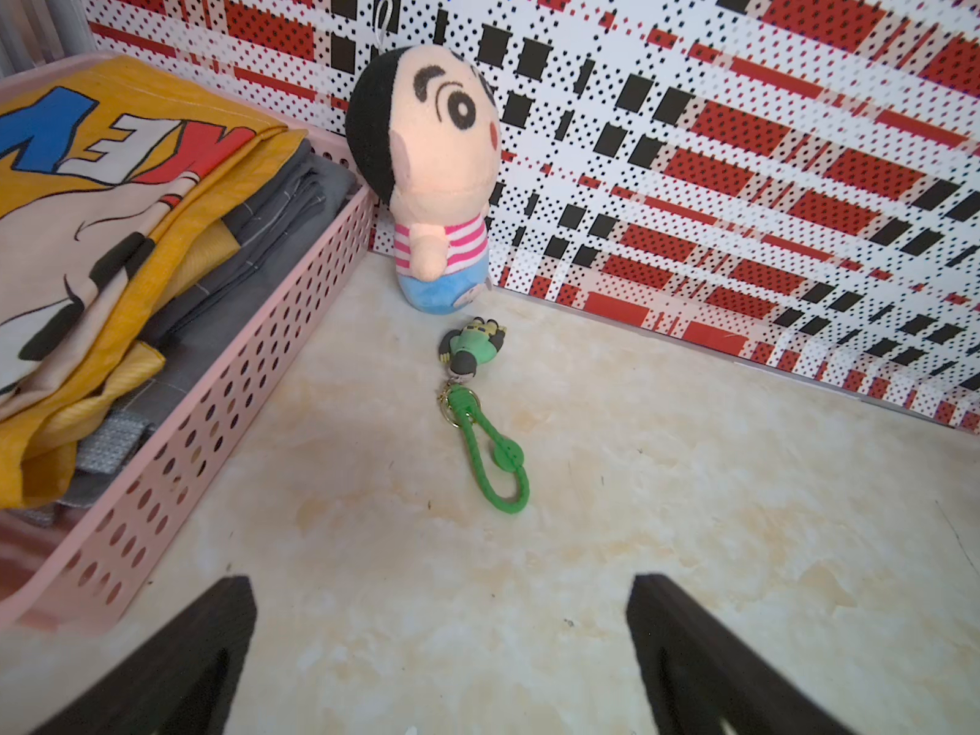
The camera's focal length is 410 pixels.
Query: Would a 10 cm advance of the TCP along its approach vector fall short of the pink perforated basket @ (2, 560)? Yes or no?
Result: No.
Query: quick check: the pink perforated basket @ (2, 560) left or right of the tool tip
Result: Left.
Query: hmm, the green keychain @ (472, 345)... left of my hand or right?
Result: Right.
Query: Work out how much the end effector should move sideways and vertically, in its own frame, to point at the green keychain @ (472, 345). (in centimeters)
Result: Right 2.5 cm; down 4.6 cm.
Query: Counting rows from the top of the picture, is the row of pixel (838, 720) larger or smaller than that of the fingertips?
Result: Larger.
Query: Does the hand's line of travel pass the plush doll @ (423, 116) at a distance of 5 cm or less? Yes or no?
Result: No.
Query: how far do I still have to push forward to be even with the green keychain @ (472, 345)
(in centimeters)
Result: 22.9 cm.
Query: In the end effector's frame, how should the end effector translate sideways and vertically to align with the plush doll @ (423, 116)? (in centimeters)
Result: Left 1.0 cm; up 10.0 cm.
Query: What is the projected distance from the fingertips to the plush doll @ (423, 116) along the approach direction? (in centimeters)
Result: 21.7 cm.
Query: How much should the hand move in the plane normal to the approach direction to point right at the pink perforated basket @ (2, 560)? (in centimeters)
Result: Left 20.5 cm; down 7.6 cm.
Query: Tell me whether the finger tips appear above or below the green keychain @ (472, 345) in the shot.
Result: Below.
